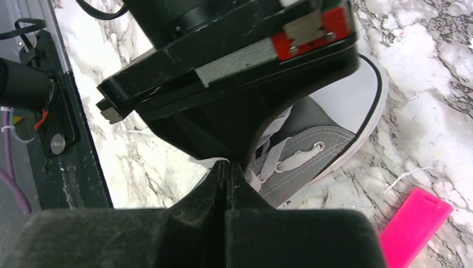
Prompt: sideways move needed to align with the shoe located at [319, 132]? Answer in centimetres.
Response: 6.6 cm right

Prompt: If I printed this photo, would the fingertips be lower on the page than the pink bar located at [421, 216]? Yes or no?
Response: no

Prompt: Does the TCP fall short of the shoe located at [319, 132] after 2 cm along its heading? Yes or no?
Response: yes

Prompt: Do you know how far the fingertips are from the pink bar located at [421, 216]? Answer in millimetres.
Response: 148 mm

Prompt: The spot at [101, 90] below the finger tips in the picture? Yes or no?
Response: no

